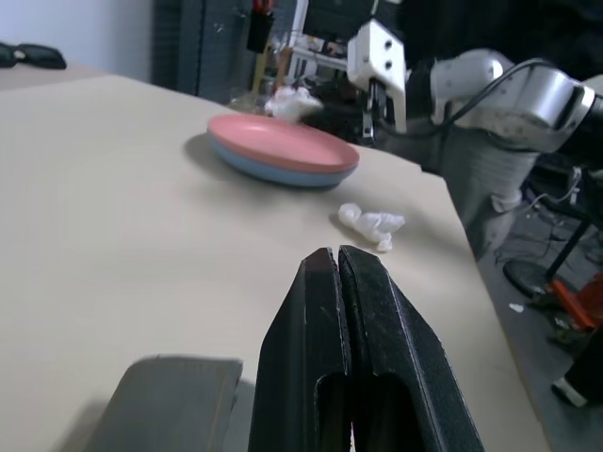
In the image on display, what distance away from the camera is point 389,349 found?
60 mm

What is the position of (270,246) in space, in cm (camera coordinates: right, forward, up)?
(-2.6, 31.2, -1.6)

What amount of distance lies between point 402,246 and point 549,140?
0.550ft

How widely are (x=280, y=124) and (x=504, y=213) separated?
0.59m

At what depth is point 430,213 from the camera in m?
0.47

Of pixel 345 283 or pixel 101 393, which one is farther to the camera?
pixel 101 393

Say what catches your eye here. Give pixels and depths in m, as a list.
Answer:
- light blue plate (283,174): 0.400 m

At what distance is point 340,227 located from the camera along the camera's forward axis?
0.37 meters

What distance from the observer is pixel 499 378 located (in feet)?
0.81

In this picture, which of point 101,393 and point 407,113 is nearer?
point 101,393

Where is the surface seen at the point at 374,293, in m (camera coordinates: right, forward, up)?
(0.014, 0.072, -0.013)

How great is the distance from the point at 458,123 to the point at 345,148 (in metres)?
0.18

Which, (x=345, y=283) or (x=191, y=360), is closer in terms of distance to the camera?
(x=345, y=283)

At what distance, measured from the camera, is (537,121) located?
1.072 ft

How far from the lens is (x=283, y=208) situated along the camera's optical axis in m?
0.37

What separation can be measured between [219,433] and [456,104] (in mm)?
334

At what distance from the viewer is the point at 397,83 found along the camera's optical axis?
0.33m

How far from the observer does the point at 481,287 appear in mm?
340
